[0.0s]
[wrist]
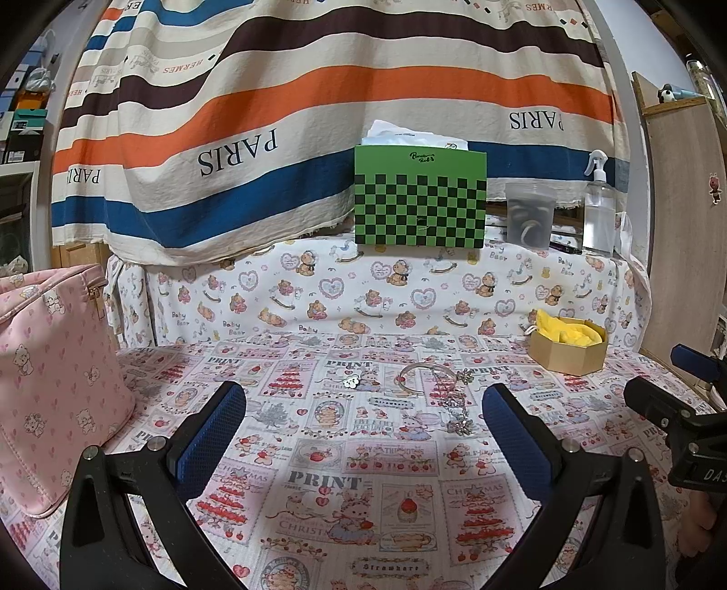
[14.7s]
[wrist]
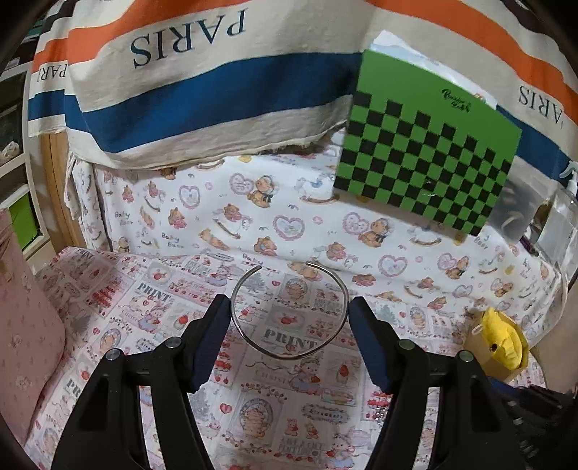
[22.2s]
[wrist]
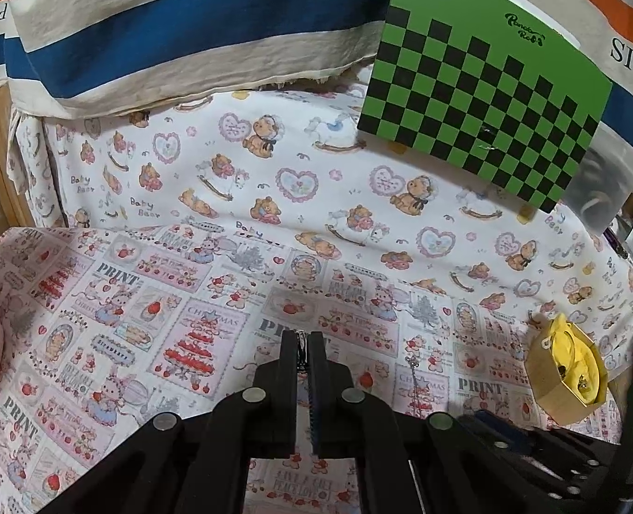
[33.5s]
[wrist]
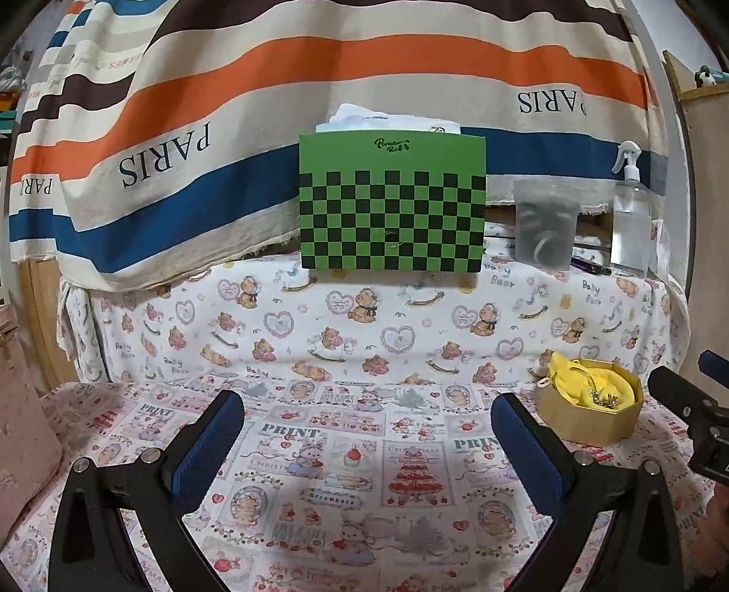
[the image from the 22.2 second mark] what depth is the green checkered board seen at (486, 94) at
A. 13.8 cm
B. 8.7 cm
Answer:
A
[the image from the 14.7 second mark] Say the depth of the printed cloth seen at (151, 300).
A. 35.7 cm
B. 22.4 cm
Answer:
B
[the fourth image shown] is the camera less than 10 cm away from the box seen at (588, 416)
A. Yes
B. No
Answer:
B
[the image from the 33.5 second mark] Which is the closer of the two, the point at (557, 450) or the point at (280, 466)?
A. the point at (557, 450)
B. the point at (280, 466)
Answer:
A
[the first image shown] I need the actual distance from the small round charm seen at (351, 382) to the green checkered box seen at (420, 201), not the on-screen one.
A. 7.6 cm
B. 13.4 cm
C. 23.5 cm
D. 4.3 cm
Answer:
C
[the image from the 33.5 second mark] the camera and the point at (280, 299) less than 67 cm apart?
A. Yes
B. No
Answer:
A
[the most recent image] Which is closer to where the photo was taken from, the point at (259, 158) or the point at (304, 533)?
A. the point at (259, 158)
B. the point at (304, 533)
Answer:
B
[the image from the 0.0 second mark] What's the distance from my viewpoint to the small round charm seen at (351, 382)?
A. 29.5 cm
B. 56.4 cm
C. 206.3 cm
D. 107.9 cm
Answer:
A
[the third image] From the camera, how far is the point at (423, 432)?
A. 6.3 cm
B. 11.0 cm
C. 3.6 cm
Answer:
A
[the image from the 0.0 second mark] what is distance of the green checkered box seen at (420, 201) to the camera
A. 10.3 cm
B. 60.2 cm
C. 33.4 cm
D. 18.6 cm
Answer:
C
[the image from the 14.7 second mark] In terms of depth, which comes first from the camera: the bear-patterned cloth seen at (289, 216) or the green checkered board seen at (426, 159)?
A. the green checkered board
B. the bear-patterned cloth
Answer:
A
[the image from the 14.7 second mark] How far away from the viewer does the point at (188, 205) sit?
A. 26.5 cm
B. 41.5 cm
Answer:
A
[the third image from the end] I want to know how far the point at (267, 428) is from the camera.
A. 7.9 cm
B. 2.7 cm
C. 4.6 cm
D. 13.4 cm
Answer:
D
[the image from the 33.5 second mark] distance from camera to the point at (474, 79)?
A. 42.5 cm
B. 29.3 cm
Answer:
B
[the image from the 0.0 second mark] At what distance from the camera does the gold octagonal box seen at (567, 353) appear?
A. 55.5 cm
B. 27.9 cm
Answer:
B
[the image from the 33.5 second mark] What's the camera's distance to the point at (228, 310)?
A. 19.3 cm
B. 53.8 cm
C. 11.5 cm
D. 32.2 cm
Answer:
D
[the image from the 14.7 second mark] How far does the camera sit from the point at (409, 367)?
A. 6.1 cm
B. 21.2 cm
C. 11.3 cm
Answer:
A
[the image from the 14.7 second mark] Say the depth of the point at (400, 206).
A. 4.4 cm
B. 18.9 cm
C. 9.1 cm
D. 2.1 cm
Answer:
B
